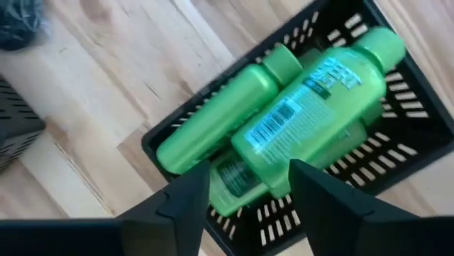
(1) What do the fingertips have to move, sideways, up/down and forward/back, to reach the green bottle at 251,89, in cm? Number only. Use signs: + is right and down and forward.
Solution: 0.0, -3.2, 2.3
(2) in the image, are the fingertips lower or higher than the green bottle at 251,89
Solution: lower
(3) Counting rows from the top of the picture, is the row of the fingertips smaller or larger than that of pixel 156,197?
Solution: smaller
